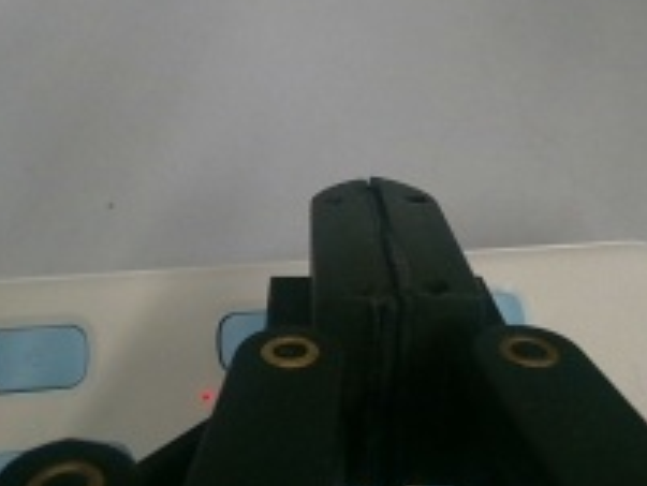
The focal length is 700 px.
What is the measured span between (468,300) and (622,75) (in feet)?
0.513

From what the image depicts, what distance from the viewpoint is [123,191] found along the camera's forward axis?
0.170m

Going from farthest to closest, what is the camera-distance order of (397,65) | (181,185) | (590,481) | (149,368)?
1. (397,65)
2. (181,185)
3. (149,368)
4. (590,481)

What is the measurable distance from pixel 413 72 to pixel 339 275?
12.6cm

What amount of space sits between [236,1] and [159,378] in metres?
0.112

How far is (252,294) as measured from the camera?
0.451 feet

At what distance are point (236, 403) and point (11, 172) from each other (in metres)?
0.130

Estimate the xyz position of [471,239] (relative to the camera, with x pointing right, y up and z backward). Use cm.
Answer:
(3.8, 0.1, -18.0)

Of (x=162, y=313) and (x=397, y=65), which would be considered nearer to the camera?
(x=162, y=313)

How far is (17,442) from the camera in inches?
4.84

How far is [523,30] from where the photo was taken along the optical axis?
0.204 meters

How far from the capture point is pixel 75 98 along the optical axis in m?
0.176

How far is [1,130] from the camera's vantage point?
17.0cm

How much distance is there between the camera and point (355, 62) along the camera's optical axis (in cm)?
19.2

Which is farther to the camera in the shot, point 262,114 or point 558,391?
point 262,114

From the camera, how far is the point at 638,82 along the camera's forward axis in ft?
0.669

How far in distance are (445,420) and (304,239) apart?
100mm

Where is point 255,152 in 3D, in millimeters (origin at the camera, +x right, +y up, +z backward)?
(-18, 23, -179)

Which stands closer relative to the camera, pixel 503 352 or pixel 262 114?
pixel 503 352

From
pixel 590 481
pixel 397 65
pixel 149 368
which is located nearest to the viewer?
pixel 590 481

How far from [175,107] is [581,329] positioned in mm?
111

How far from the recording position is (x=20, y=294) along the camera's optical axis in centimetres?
13.2

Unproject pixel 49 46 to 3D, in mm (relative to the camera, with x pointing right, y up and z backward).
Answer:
(-73, 52, -180)
